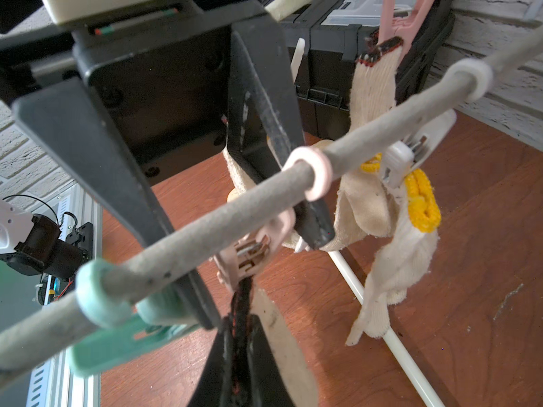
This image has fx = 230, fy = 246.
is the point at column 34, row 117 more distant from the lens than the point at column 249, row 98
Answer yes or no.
No.
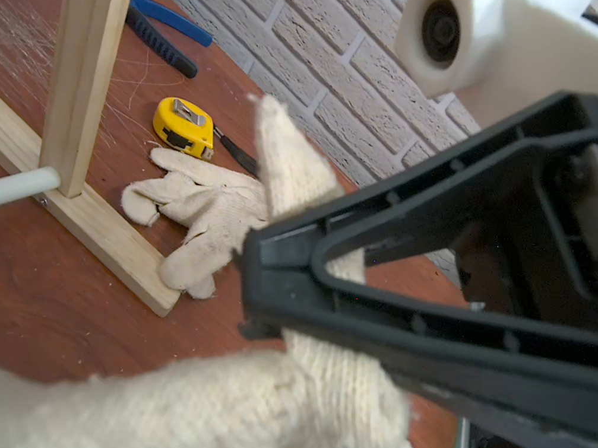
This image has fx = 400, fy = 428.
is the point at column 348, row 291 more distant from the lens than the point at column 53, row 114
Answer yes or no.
No.
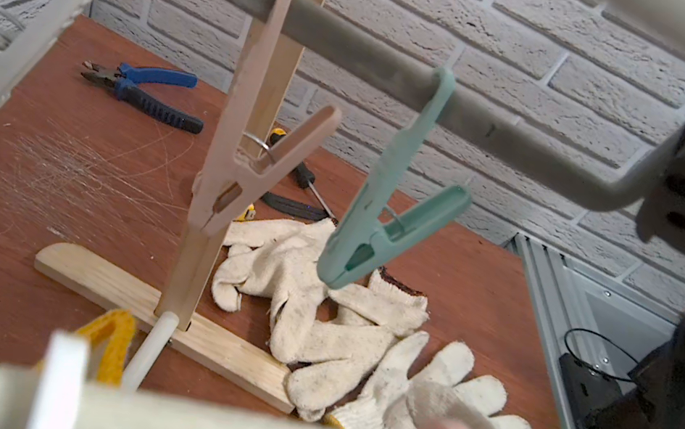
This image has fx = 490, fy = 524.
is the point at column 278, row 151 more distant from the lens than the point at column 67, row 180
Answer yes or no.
No.
